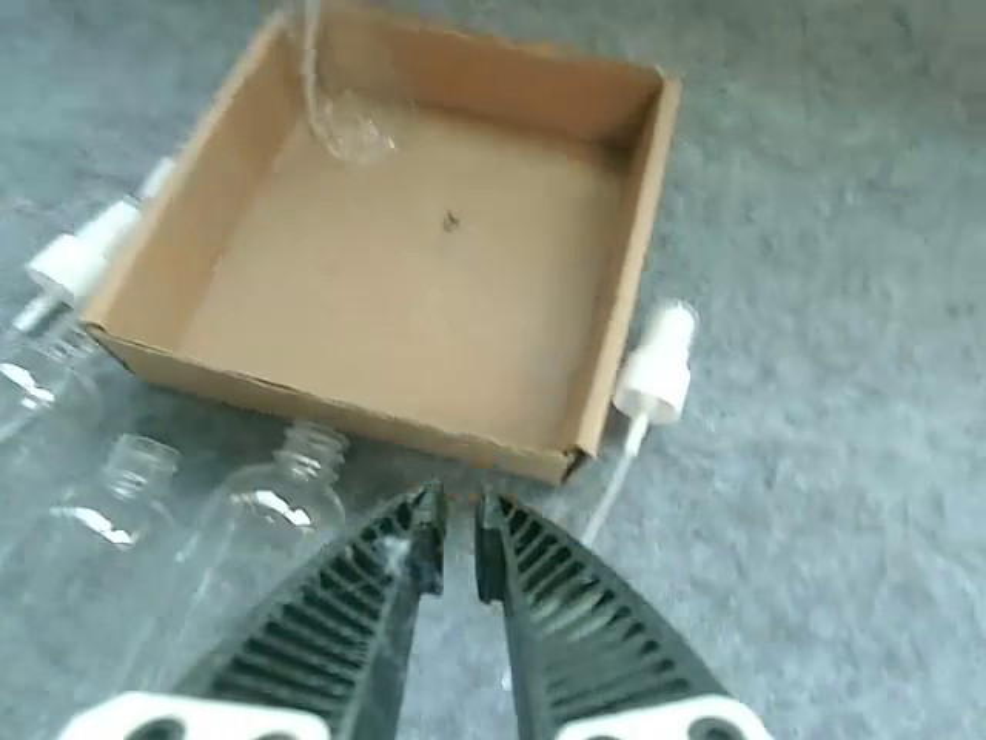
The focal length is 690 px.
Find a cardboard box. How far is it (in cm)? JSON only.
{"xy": [293, 281], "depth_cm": 25.4}
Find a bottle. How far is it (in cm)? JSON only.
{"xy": [90, 571], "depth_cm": 21.0}
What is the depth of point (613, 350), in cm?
20.5
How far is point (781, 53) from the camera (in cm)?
32.2
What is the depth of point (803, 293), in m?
0.265
